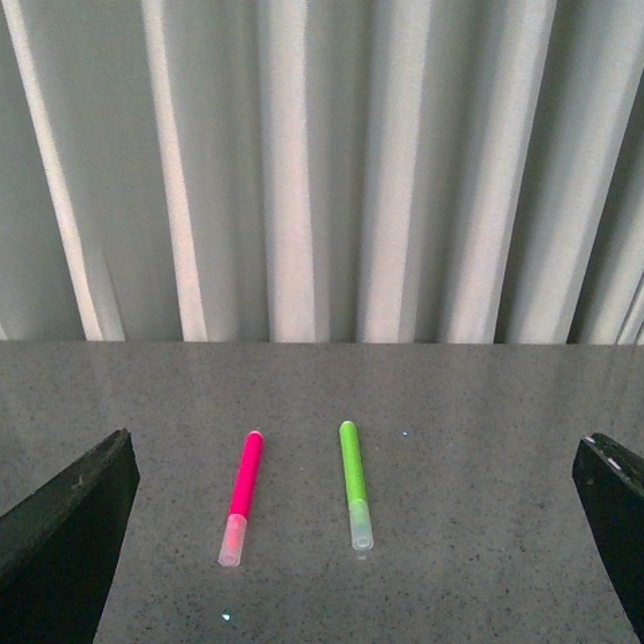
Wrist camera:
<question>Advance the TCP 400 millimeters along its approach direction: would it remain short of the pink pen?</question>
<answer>No.</answer>
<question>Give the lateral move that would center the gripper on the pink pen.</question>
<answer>Left 57 millimeters.</answer>
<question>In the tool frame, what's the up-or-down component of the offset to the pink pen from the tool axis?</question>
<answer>Down 265 millimeters.</answer>
